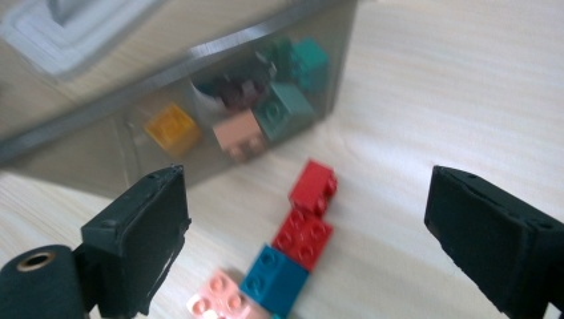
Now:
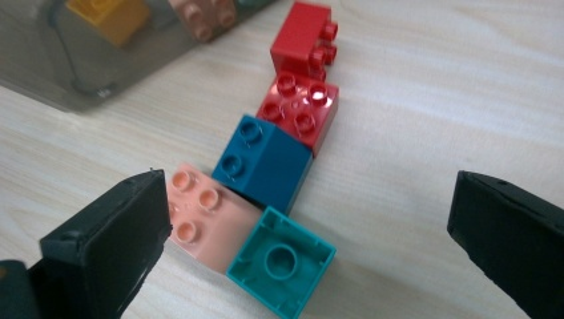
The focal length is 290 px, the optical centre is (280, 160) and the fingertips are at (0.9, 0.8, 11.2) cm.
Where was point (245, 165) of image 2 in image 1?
[262, 285]
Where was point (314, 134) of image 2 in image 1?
[312, 259]
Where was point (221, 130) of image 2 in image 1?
[246, 238]
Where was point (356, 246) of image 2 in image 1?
out of view
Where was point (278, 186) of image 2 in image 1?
[283, 298]
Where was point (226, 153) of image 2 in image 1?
[250, 275]
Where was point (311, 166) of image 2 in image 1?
[308, 280]
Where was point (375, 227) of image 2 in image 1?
out of view
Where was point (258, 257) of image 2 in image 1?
out of view
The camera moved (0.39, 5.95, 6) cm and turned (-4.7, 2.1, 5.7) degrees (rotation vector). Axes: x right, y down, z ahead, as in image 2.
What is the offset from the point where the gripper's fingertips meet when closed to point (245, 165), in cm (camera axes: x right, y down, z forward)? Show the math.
Same point in image 1: (262, 285)
Lens distortion: small
Corrected for the turn = (262, 285) rotated by (4.7, -2.1, -5.7) degrees = (263, 260)
Disparity in y = 260 - 165 = 95 px
Pixels from centre = 260 - 160 = 100 px
Depth = (focal length × move down - pixels from centre × move ahead) / disparity = (290 × 5.95 - 100 × 6) / 95 = (1725.5 - 600) / 95 = 1125.5 / 95 = 11.8 cm
Right of the camera = (x - centre x) × depth / focal length = (245 - 280) × 11.8 / 290 = -1.4 cm
Down from the camera = (y - centre y) × depth / focal length = (165 - 160) × 11.8 / 290 = 0.2 cm
From the fingertips = (right, down, depth) - fingertips = (-1.4, 0.2, 11.8) - (0.9, 0.8, 11.2) = (-2.3, -0.6, 0.6) cm
If I closed now, would that point be between the fingertips? maybe
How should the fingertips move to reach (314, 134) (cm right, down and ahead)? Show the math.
Same point in image 1: (312, 259)
Lens distortion: small
Corrected for the turn = (312, 259) rotated by (4.7, -2.1, -5.7) degrees = (309, 230)
Disparity in y = 230 - 134 = 96 px
Pixels from centre = 230 - 160 = 70 px
Depth = (focal length × move down - pixels from centre × move ahead) / disparity = (290 × 5.95 - 70 × 6) / 96 = (1725.5 - 420) / 96 = 1305.5 / 96 = 13.6 cm
Right of the camera = (x - centre x) × depth / focal length = (314 - 280) × 13.6 / 290 = 1.6 cm
Down from the camera = (y - centre y) × depth / focal length = (134 - 160) × 13.6 / 290 = -1.2 cm
From the fingertips = (right, down, depth) - fingertips = (1.6, -1.2, 13.6) - (0.9, 0.8, 11.2) = (0.7, -2.0, 2.4) cm
If I closed now, would that point be between the fingertips? no
